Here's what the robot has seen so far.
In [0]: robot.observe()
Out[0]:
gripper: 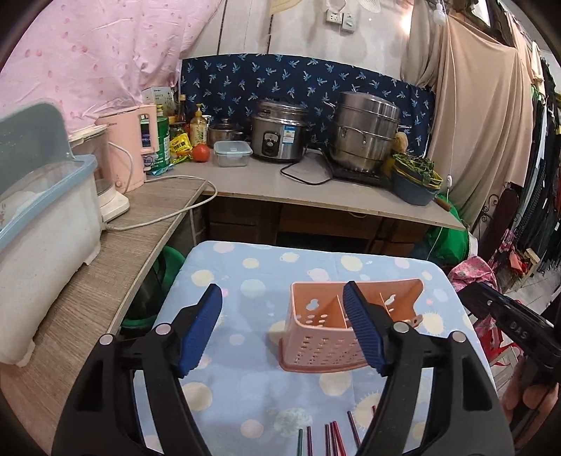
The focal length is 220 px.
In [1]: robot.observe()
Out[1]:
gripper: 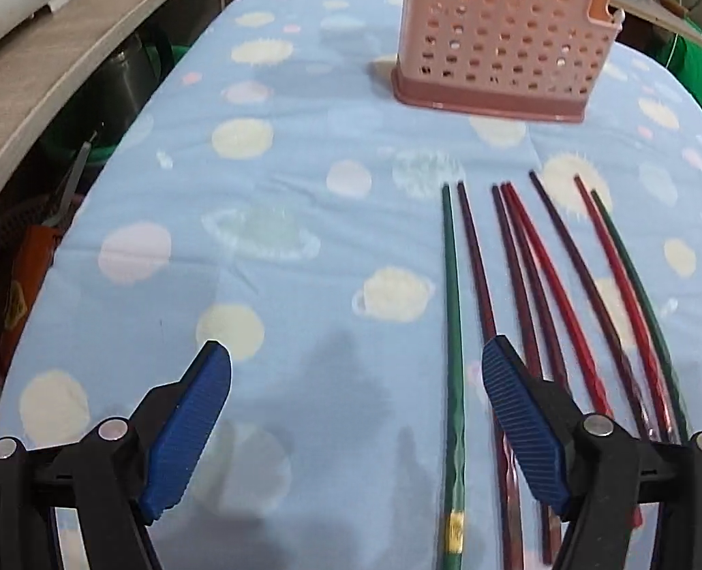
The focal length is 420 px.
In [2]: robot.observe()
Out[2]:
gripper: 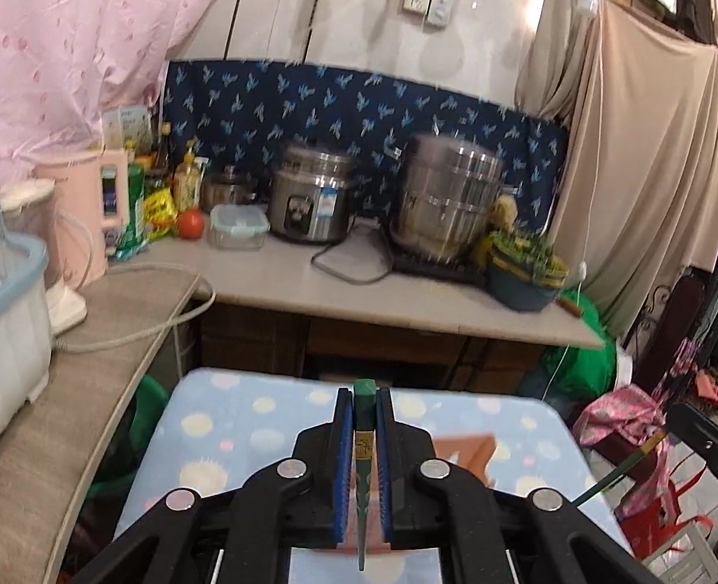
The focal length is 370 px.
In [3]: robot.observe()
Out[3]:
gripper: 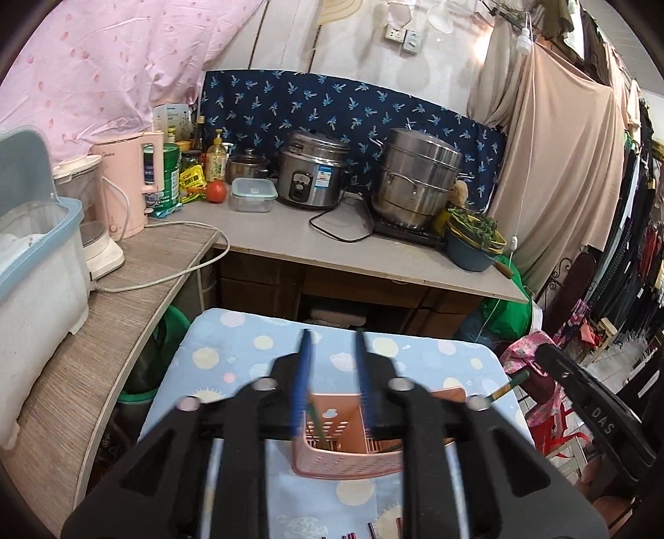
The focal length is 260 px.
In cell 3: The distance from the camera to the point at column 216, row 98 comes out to eighty-seven centimetres.
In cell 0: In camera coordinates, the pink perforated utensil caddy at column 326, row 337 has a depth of twenty centimetres.
